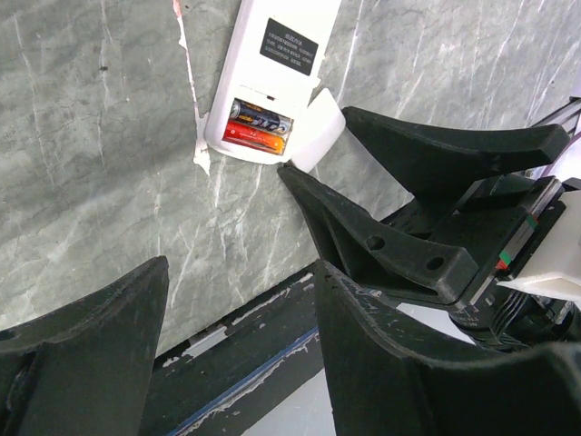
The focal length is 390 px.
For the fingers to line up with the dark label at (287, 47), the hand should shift 2 centimetres to the right.
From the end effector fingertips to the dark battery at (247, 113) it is 9 centimetres.
